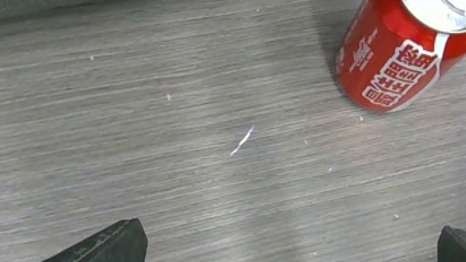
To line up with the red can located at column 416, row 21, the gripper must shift right.
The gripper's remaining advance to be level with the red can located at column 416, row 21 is 0.13 meters.
